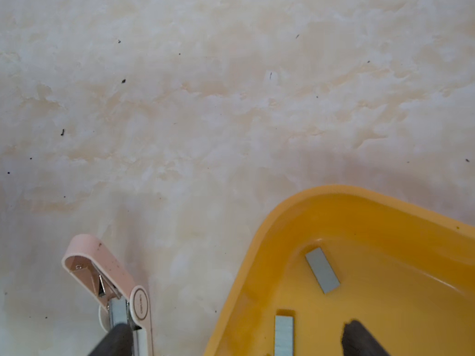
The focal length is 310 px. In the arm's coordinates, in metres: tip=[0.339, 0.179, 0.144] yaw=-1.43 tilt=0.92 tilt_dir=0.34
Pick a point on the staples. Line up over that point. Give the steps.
Staples: at (283, 337)
Where the gripper would land: (278, 324)
Gap right in the image ≈ 0.003 m
Gap up in the image ≈ -0.007 m
Image right, in the arm's axes = (cos(yaw), sin(yaw)) = (cos(-1.43), sin(-1.43)) = (0.140, -0.990)
Image up, in the arm's axes = (-sin(yaw), cos(yaw)) = (0.990, 0.140)
Move = gap right · image right + gap up · image up = 0.003 · (0.140, -0.990) + (-0.007) · (0.990, 0.140) = (-0.007, -0.004) m
Target = tip + move = (0.339, 0.179) + (-0.007, -0.004) = (0.332, 0.175) m
Distance to move = √((-0.007)² + (-0.004)²) = 0.008 m
Lined up to begin with (within 0.02 m)? 0.008 < 0.02, so yes
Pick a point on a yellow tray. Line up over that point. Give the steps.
Yellow tray: at (265, 240)
Where the gripper would land: (278, 324)
Gap right in the image ≈ 0.002 m
Gap up in the image ≈ 0.042 m
Image right, in the arm's axes = (cos(yaw), sin(yaw)) = (cos(-1.43), sin(-1.43)) = (0.140, -0.990)
Image up, in the arm's axes = (-sin(yaw), cos(yaw)) = (0.990, 0.140)
Move = gap right · image right + gap up · image up = 0.002 · (0.140, -0.990) + 0.042 · (0.990, 0.140) = (0.042, 0.004) m
Target = tip + move = (0.339, 0.179) + (0.042, 0.004) = (0.381, 0.183) m
Distance to move = √(0.042² + 0.004²) = 0.042 m
Lined up to begin with (within 0.02 m)? 0.042 ≥ 0.02, so no
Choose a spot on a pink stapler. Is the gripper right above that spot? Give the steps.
Pink stapler: at (111, 306)
Where the gripper would land: (278, 324)
Gap right in the image ≈ -0.117 m
Gap up in the image ≈ 0.010 m
Image right, in the arm's axes = (cos(yaw), sin(yaw)) = (cos(-1.43), sin(-1.43)) = (0.140, -0.990)
Image up, in the arm's axes = (-sin(yaw), cos(yaw)) = (0.990, 0.140)
Move = gap right · image right + gap up · image up = -0.117 · (0.140, -0.990) + 0.010 · (0.990, 0.140) = (-0.006, 0.117) m
Target = tip + move = (0.339, 0.179) + (-0.006, 0.117) = (0.333, 0.296) m
Distance to move = √((-0.006)² + 0.117²) = 0.117 m
Lined up (within 0.02 m)? 0.117 ≥ 0.02, so no
